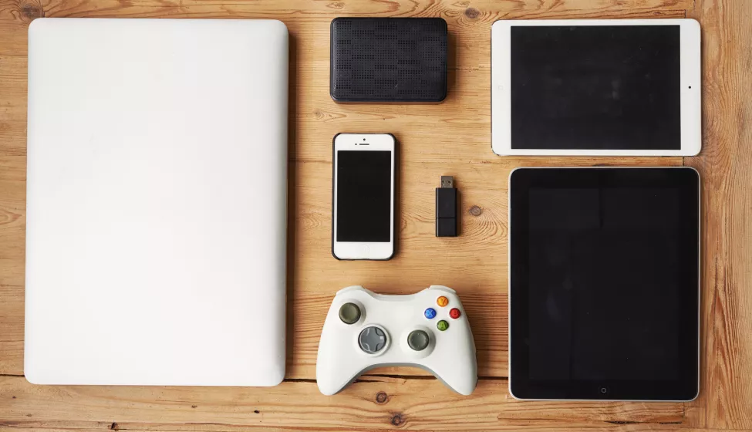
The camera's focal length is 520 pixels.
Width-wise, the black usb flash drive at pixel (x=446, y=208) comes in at 2.0 centimetres.
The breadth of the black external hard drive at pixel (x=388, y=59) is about 8.4 centimetres.
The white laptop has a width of 35.8 centimetres.
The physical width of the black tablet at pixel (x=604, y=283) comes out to 18.9 centimetres.
